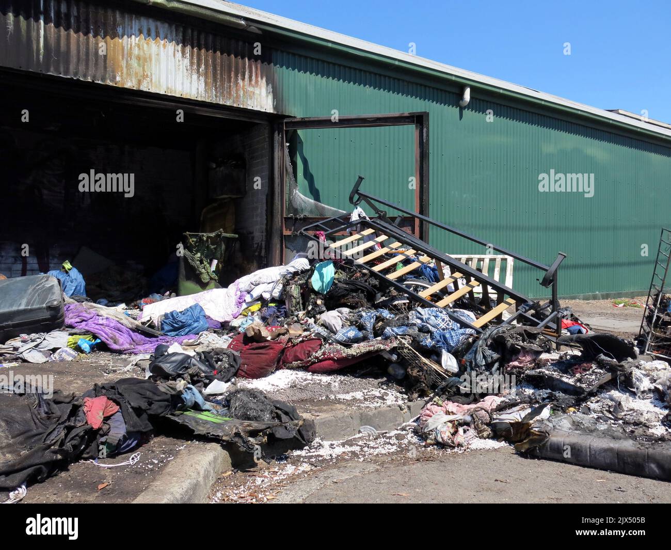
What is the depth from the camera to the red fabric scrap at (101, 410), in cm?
372.1
